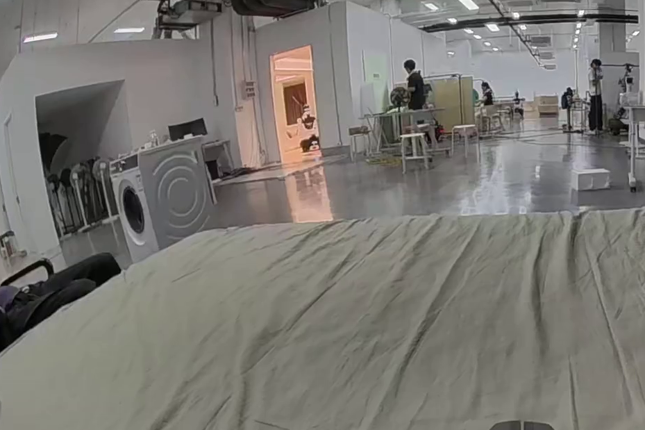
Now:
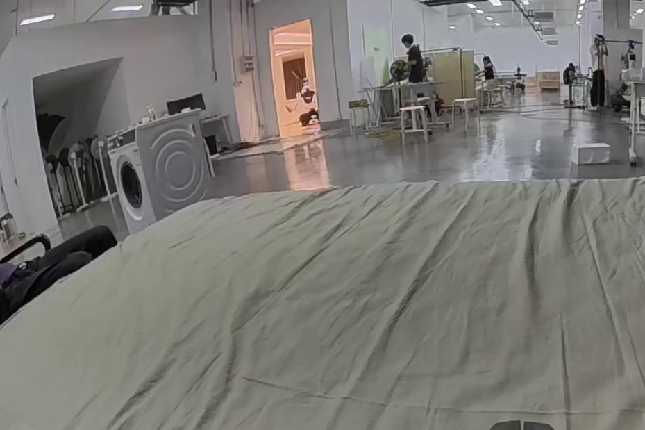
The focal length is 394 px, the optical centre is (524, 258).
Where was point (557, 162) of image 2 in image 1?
[556, 188]
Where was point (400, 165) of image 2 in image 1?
[401, 192]
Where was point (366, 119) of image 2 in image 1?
[367, 145]
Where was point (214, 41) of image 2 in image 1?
[215, 66]
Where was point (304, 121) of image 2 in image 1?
[305, 147]
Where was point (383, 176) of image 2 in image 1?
[385, 204]
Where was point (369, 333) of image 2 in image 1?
[380, 375]
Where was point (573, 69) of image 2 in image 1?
[571, 93]
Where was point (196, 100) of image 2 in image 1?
[198, 125]
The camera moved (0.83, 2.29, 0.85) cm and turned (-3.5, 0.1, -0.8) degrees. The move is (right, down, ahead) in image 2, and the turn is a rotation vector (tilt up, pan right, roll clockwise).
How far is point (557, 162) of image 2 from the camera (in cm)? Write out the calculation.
Match in image 1: (556, 188)
Lens distortion: small
Corrected for the turn = (556, 188) rotated by (3.5, -0.1, 0.8) degrees = (557, 163)
Parallax in y = 163 - 162 = 1 px, too small to triangulate
Depth by eye ≈ 347.9 cm
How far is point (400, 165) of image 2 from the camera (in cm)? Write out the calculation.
Match in image 1: (401, 192)
Lens distortion: small
Corrected for the turn = (401, 192) rotated by (3.5, -0.1, 0.8) degrees = (400, 165)
Parallax in x = 400 - 400 = 0 px, too small to triangulate
Depth by eye ≈ 368.4 cm
